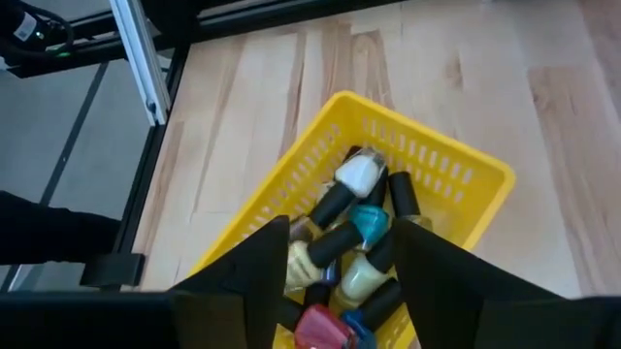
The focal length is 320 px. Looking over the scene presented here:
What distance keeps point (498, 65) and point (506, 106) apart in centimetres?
3.8

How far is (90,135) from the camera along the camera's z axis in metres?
1.560

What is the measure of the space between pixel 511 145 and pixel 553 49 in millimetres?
87

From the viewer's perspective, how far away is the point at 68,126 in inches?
64.83

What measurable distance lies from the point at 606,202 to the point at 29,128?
2.368 meters

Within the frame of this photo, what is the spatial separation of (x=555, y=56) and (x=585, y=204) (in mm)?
113

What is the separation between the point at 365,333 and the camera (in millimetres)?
173

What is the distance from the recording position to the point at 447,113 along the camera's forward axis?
23.4 cm

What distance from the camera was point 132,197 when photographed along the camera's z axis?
293 mm

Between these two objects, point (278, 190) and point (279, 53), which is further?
point (279, 53)

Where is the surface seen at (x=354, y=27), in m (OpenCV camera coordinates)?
(0.041, -0.142, 0.298)

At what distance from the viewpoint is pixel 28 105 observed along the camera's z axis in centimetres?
184.9

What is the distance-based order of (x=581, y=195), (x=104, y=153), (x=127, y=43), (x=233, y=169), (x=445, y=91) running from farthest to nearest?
(x=104, y=153) → (x=127, y=43) → (x=233, y=169) → (x=445, y=91) → (x=581, y=195)

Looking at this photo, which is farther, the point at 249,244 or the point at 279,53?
the point at 279,53

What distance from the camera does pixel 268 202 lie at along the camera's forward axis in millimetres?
195

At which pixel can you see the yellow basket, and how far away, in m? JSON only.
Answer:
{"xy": [476, 170], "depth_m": 0.165}

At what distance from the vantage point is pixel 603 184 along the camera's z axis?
186 mm

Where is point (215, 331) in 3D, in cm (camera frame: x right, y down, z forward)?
(-1.4, 2.3, 4.6)
